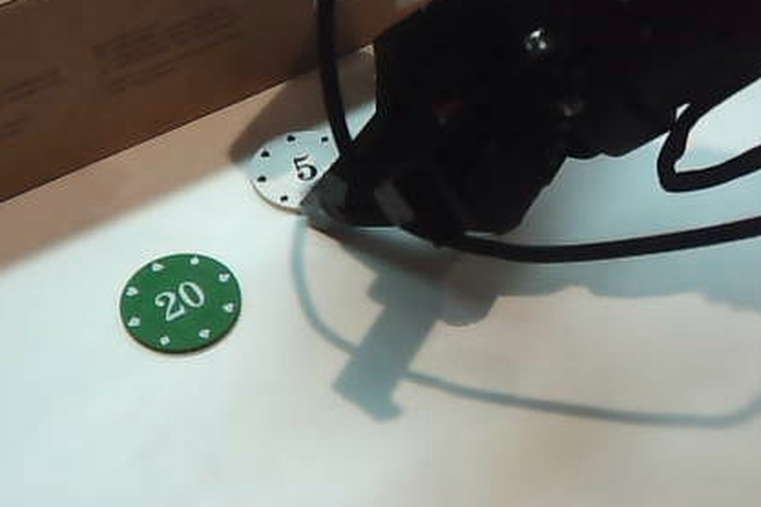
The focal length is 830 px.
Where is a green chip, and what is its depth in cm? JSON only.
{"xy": [179, 307], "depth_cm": 26.1}
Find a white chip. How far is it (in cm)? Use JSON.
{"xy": [292, 166], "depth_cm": 29.6}
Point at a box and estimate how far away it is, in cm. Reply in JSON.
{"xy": [42, 61], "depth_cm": 26.0}
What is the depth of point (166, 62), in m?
0.286
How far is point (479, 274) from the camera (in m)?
0.270
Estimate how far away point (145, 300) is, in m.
0.262
